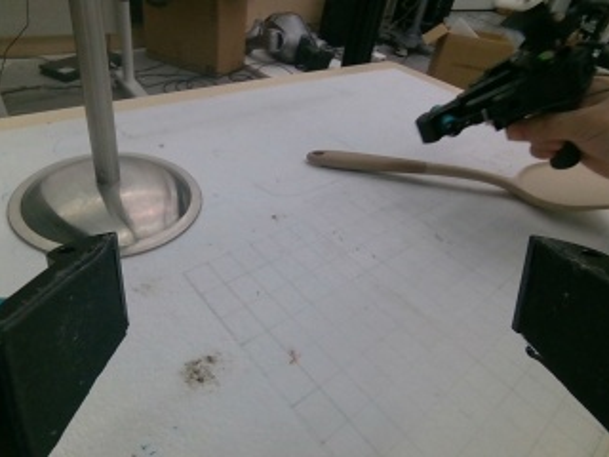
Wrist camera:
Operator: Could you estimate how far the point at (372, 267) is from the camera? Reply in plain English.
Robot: Estimated at 329 mm.
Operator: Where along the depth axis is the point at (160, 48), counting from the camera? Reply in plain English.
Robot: Maybe 2357 mm.
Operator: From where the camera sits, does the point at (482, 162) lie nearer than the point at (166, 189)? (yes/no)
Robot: No
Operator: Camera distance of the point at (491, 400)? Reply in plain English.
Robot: 254 mm, roughly.
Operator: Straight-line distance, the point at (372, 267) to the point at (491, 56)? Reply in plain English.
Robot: Approximately 2589 mm.
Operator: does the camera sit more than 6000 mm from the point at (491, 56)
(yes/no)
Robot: No
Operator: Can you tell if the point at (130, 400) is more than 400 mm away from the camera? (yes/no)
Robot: No
